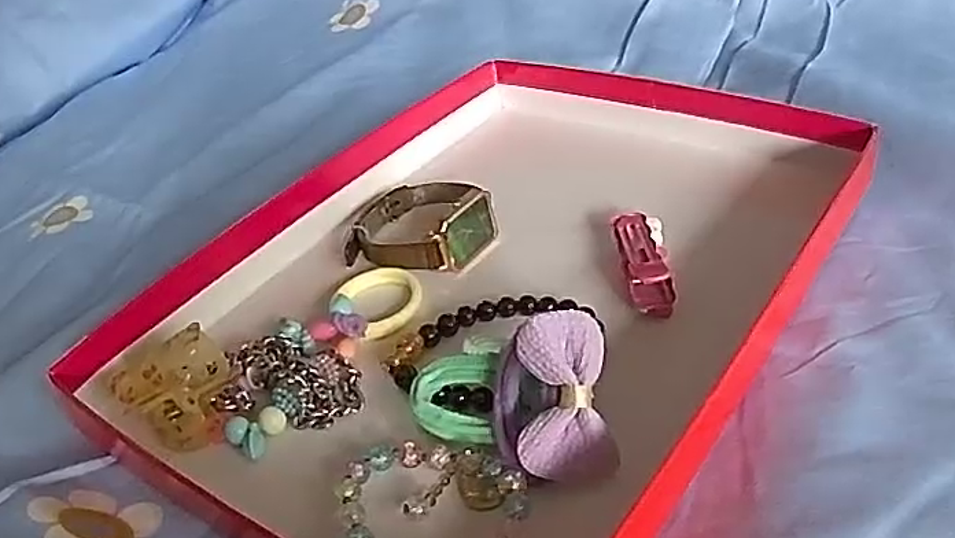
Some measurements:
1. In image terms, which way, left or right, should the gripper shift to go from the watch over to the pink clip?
Right
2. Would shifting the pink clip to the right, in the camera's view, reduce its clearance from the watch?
No
